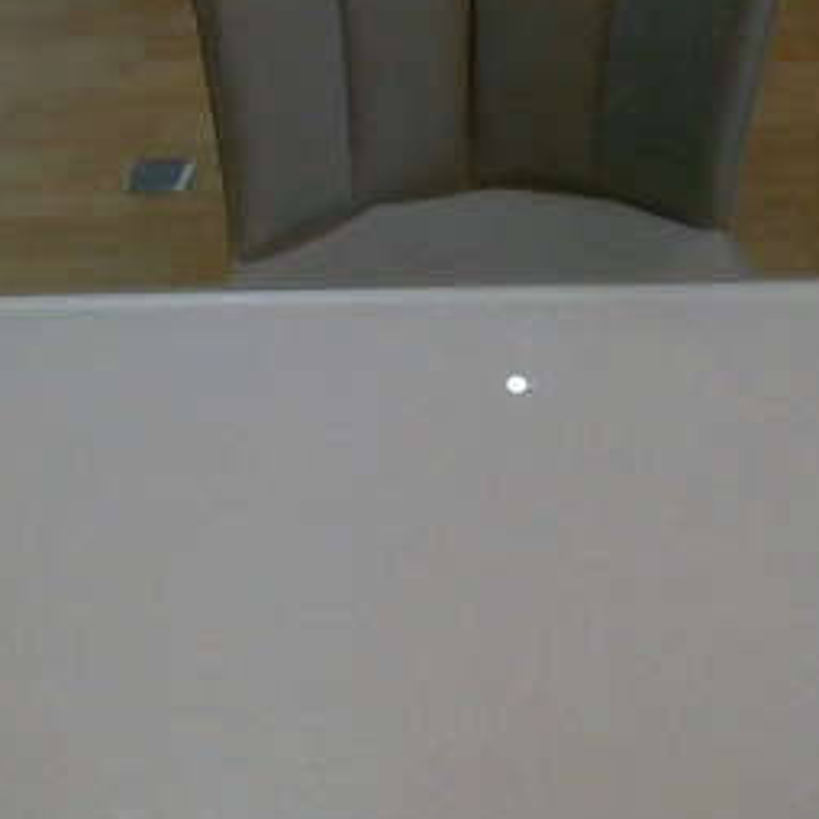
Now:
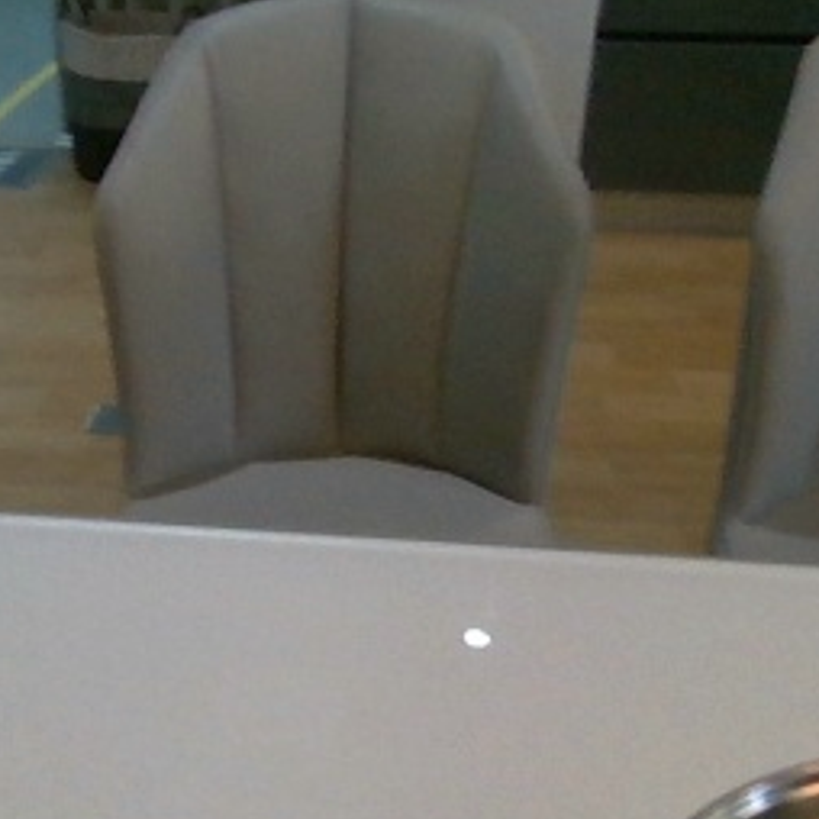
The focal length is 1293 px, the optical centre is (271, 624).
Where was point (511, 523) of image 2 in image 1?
[697, 255]
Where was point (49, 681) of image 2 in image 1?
[338, 519]
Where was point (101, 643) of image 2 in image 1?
[389, 459]
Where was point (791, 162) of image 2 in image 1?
out of view
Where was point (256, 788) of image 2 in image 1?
[675, 651]
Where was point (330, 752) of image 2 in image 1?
[757, 591]
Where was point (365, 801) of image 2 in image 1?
out of view
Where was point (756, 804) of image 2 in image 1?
out of view
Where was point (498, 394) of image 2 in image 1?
[675, 97]
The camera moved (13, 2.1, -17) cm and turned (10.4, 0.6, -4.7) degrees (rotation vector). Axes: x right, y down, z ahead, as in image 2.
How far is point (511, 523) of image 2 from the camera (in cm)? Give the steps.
Same point in image 1: (697, 255)
Lens distortion: small
Corrected for the turn = (697, 255) rotated by (-10.4, -0.6, 4.7) degrees = (687, 533)
Disparity in x = 687 - 511 = 176 px
Pixels from centre = 687 - 271 = 416 px
Depth = (focal length * move right - pixels from centre * move ahead) / disparity = (1293 * 13 - 416 * (-17)) / 176 = (16809 - (-7072)) / 176 = 23881 / 176 = 135.7 cm
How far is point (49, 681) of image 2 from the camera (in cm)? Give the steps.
Same point in image 1: (338, 519)
Lens distortion: small
Corrected for the turn = (338, 519) rotated by (-10.4, -0.6, 4.7) degrees = (323, 759)
Disparity in x = 323 - 49 = 274 px
Pixels from centre = 323 - 271 = 52 px
Depth = (focal length * move right - pixels from centre * move ahead) / disparity = (1293 * 13 - 52 * (-17)) / 274 = (16809 - (-884)) / 274 = 17693 / 274 = 64.6 cm
